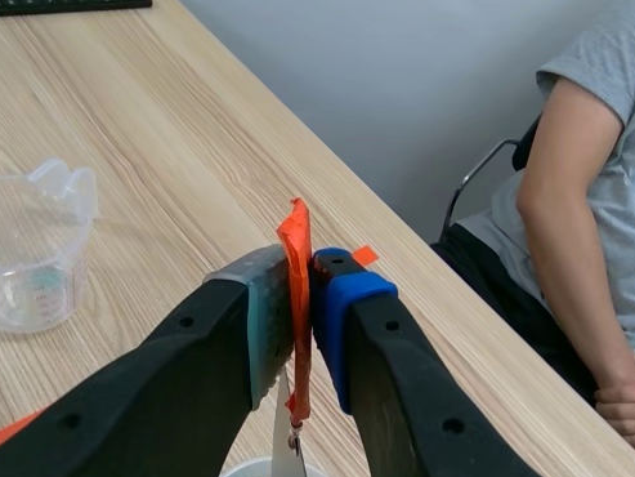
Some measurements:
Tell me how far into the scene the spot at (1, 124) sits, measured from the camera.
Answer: 20.6 in.
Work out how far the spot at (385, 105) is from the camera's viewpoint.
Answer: Depth: 38.0 in.
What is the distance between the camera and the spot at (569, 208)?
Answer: That's 25.6 in.
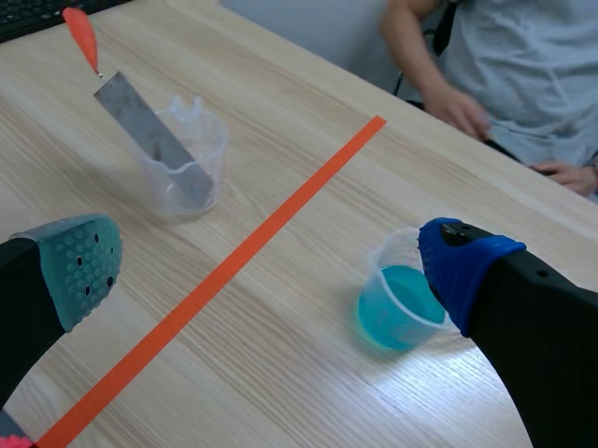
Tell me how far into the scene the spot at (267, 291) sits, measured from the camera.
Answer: 14.7 in.
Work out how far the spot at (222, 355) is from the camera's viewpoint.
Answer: Depth: 13.0 in.
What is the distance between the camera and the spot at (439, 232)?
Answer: That's 4.1 in.
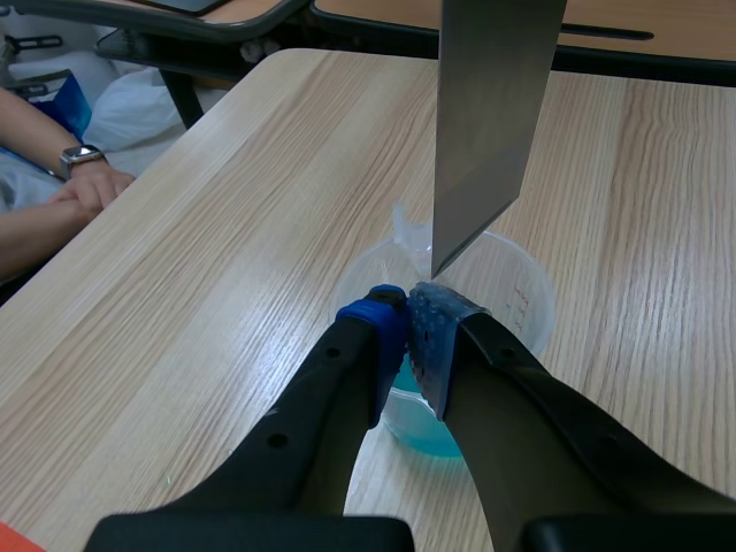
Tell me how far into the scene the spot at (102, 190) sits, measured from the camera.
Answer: 22.7 in.
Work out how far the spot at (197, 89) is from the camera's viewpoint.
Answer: Depth: 53.4 in.
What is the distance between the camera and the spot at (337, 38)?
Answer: That's 25.9 in.
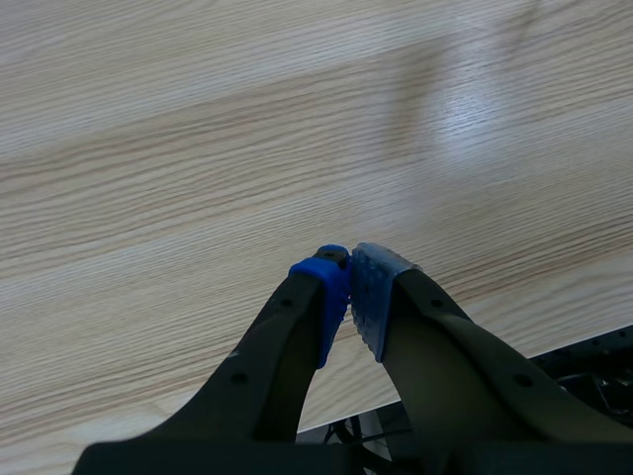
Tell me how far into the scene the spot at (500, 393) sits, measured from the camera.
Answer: 2.6 in.
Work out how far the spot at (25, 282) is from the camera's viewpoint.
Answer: Depth: 8.7 in.
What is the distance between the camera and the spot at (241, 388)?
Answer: That's 2.6 in.
